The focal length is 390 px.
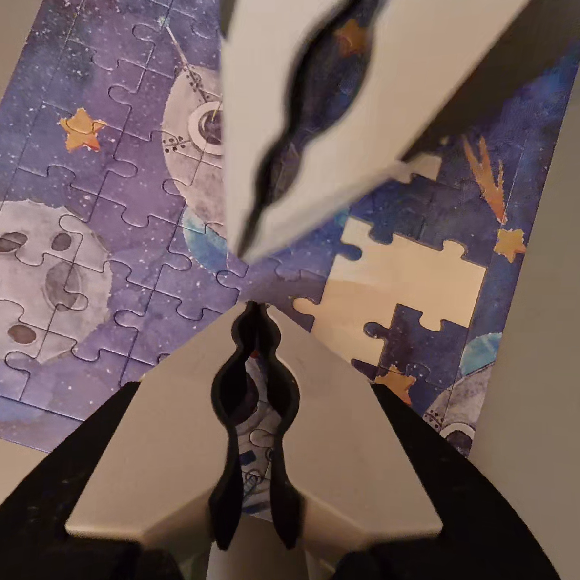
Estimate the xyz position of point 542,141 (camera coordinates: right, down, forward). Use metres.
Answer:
(0.106, -0.060, 0.189)

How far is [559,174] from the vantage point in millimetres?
188

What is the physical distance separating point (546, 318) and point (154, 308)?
161 mm

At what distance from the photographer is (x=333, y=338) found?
0.156 metres

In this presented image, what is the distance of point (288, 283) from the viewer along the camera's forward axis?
157mm

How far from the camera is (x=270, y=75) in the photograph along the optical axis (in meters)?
0.116

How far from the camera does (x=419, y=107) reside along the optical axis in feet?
0.361

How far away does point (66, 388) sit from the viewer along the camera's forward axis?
0.135 m

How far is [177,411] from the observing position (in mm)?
84

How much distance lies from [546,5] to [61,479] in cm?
13.6

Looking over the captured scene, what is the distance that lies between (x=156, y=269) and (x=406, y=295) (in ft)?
0.327

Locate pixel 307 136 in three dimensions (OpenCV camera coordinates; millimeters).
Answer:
(5, -59, 172)

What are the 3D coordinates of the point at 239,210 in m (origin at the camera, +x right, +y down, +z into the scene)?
(-0.018, -0.025, 0.136)

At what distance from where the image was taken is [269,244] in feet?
0.471

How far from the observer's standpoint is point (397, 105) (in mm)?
111
